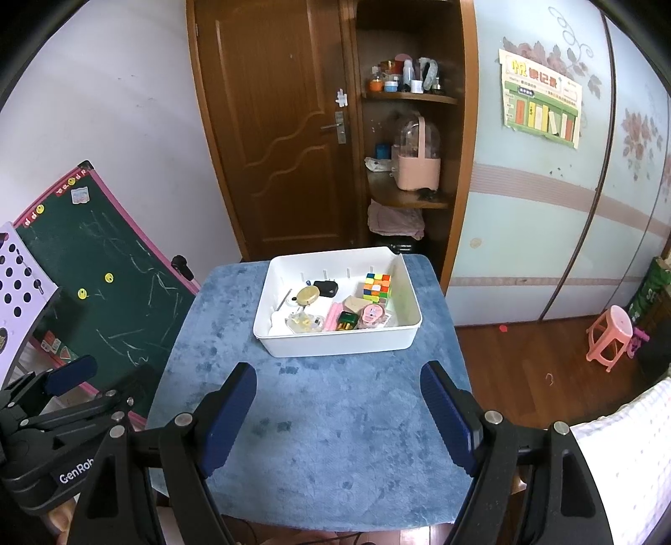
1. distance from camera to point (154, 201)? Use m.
approximately 0.855 metres
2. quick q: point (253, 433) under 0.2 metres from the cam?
no
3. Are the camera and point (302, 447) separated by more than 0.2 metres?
yes
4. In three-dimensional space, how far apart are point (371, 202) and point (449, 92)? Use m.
approximately 0.786 metres
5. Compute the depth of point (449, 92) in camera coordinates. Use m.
approximately 0.607 metres
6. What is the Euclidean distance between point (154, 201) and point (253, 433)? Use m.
approximately 1.027 metres
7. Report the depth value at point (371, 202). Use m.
approximately 1.350 metres
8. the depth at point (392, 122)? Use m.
approximately 1.104 metres
